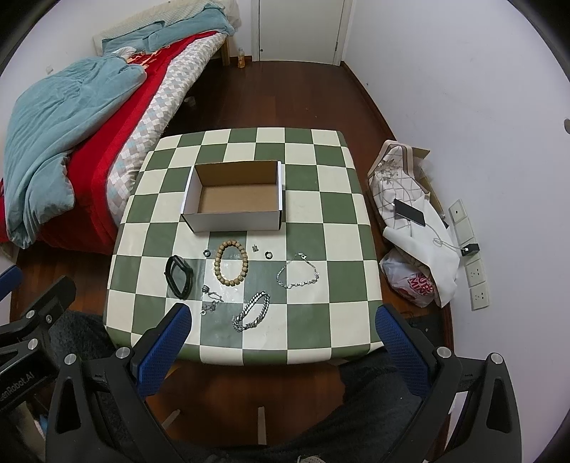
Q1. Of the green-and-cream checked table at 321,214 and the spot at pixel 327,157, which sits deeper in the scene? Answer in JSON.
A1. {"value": "spot at pixel 327,157"}

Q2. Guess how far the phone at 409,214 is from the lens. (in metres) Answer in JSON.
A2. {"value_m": 0.74}

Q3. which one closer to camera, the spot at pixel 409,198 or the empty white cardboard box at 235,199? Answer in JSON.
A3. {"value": "empty white cardboard box at 235,199"}

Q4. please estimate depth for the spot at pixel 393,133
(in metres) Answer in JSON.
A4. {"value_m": 1.13}

